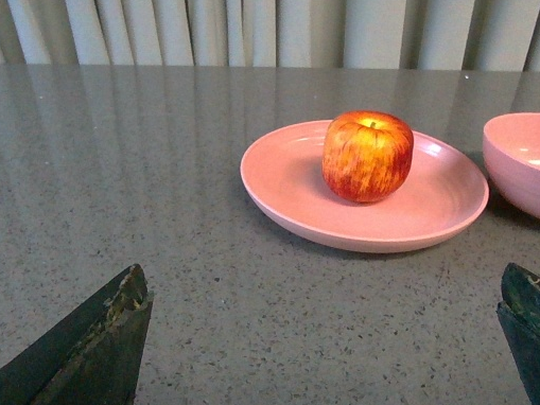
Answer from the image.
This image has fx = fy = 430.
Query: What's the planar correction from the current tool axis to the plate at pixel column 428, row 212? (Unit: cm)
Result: 10.7 centimetres right, then 11.5 centimetres down
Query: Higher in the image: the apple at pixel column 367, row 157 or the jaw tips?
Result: the apple at pixel column 367, row 157
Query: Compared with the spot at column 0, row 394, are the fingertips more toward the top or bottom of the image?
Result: top
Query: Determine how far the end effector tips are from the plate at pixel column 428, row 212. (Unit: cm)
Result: 24.9 centimetres
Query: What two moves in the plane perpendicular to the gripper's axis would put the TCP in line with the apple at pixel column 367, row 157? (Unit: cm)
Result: 5.4 centimetres right, then 6.6 centimetres down
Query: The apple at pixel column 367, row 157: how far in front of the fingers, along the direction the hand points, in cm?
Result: 18.9 centimetres
